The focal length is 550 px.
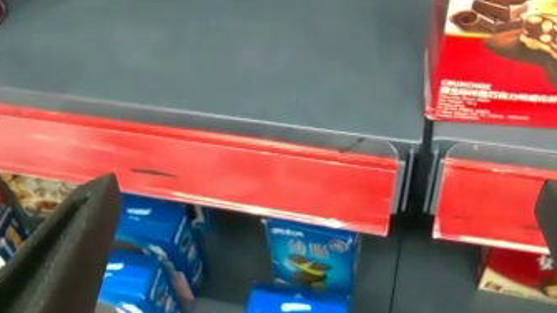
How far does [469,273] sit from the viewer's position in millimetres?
678

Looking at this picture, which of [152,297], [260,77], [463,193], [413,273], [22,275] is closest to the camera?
[22,275]

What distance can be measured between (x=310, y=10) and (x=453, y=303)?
1.502ft

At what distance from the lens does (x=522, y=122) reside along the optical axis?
9.84 inches

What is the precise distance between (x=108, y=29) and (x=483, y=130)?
0.747 ft

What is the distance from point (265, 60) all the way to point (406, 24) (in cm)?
8.5

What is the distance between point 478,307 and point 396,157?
1.545ft

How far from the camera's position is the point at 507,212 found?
0.812ft

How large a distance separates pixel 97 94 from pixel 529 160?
0.222m

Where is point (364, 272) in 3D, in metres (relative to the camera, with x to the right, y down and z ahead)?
(0.113, 0.151, 0.693)

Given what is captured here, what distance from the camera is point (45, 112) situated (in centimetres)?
29.9

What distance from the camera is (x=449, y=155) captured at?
24.9 centimetres

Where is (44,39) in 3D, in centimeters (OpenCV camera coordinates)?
(-14.2, -7.1, 34.3)

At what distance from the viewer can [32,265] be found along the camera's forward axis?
0.092 metres

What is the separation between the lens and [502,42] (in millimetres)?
223

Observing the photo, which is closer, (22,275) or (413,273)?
(22,275)

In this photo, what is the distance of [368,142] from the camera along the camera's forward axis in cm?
25.9

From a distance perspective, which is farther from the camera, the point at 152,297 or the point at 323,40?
the point at 152,297

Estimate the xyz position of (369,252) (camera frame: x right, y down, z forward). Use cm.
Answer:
(12.2, 12.8, 71.4)

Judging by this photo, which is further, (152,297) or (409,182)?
(152,297)

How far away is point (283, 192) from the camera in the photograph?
276 millimetres

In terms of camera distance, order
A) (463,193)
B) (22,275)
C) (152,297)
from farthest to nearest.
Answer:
1. (152,297)
2. (463,193)
3. (22,275)

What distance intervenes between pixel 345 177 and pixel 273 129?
4.3 centimetres
